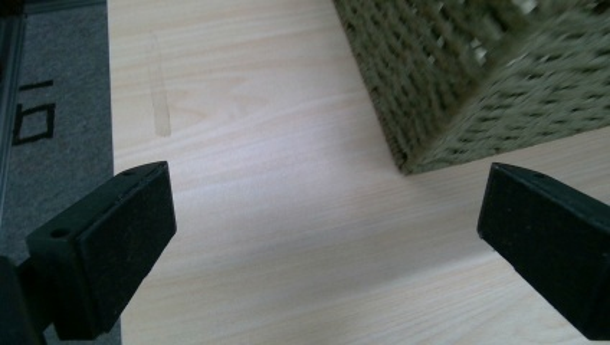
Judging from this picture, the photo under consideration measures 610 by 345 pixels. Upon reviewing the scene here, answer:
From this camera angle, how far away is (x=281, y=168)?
0.19 m

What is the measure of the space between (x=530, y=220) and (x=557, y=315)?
134 millimetres

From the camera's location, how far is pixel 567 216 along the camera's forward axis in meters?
0.07

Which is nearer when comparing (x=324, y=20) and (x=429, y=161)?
(x=429, y=161)

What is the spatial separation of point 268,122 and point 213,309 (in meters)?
0.12

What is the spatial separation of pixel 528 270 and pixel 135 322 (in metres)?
0.17

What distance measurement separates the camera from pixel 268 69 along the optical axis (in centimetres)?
21.9

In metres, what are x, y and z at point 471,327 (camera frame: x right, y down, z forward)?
(0.087, 0.081, 0.162)

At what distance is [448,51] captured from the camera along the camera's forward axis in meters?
0.12

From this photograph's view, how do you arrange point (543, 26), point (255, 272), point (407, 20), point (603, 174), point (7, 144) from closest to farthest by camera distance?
point (543, 26) < point (407, 20) < point (255, 272) < point (603, 174) < point (7, 144)

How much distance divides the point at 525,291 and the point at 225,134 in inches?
7.70

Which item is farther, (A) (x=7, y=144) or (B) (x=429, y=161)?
(A) (x=7, y=144)

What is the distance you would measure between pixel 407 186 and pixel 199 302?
5.33 inches

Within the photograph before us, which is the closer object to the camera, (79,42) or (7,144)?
(7,144)

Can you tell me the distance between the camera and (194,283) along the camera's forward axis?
169mm

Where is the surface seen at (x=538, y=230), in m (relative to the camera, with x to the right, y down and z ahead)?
(0.055, 0.014, 0.074)

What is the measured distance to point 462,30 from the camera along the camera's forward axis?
4.49 inches

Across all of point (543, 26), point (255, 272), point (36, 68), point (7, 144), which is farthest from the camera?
point (36, 68)

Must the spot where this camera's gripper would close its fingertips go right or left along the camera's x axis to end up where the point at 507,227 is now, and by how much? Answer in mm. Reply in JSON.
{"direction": "right", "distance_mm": 44}

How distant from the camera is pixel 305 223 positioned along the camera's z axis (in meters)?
0.18

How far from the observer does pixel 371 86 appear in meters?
0.20

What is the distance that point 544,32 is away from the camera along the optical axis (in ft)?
0.30

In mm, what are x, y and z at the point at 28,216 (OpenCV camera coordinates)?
(-725, 114, 810)

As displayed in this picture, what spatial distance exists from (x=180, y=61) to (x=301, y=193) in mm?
130

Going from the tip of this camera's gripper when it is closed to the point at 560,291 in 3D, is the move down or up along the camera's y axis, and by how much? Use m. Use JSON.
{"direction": "down", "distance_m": 0.025}

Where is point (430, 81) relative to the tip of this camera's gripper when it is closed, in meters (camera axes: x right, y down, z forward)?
(0.046, -0.043, 0.027)

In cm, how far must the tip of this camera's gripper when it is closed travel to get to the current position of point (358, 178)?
8.2
